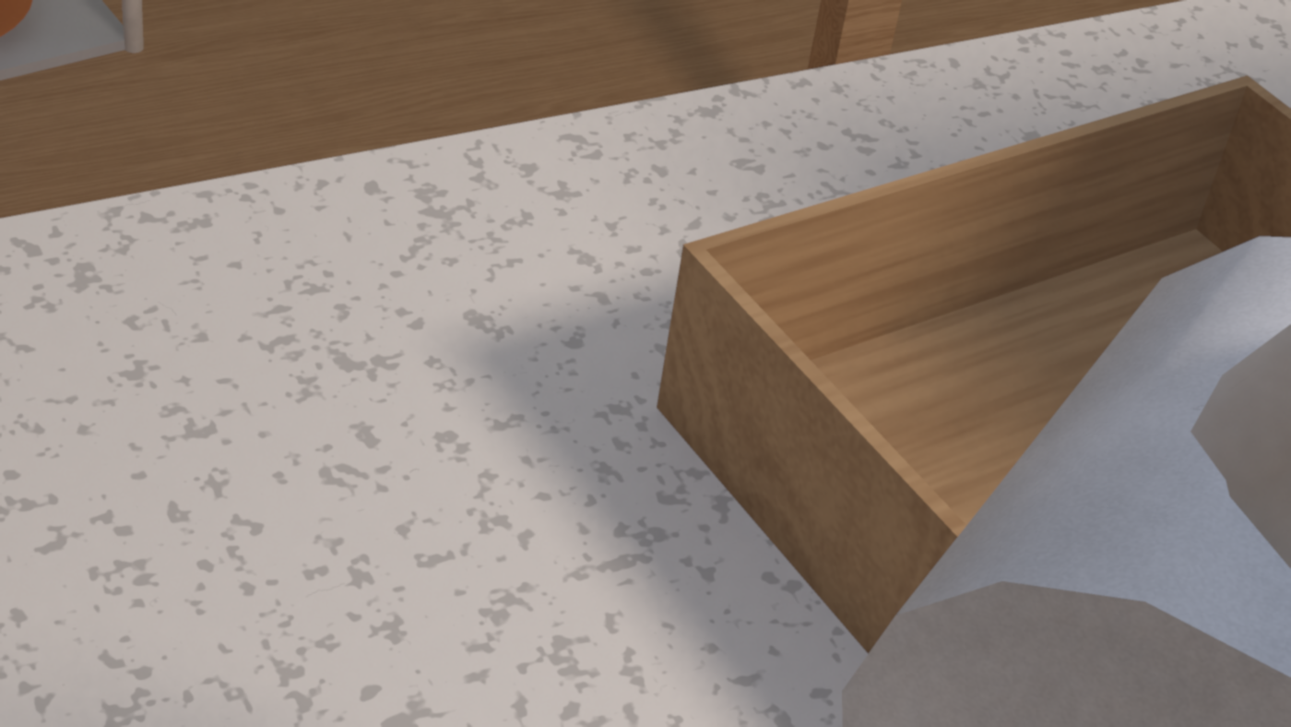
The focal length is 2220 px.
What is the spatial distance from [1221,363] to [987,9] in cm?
232.0

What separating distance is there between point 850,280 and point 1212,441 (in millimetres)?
319

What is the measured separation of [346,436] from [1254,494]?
343 mm

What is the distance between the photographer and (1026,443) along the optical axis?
631 mm

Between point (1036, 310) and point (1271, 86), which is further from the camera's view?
point (1271, 86)

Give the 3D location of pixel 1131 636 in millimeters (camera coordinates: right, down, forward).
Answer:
(65, 36, 295)

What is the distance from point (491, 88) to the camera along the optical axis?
92.85 inches

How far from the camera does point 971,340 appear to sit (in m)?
0.663

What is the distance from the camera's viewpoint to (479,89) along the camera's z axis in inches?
92.69

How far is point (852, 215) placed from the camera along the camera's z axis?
2.018ft

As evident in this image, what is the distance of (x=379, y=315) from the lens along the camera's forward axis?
64.5 cm

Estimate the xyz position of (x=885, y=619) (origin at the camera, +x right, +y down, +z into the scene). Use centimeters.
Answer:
(6.0, 6.4, 55.6)

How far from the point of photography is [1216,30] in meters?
0.821

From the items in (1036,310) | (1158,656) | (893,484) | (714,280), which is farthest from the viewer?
(1036,310)

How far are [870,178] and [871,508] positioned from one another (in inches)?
8.00

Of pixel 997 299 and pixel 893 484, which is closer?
pixel 893 484

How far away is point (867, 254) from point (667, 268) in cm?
7.3

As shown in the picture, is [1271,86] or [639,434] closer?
[639,434]

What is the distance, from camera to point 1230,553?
11.79 inches

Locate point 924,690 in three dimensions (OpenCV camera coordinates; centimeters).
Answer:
(4.1, 4.8, 32.3)

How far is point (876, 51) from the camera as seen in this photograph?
2.129m

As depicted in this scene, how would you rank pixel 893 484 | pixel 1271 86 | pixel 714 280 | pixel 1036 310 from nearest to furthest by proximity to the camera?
1. pixel 893 484
2. pixel 714 280
3. pixel 1036 310
4. pixel 1271 86

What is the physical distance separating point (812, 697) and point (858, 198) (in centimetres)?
14.4
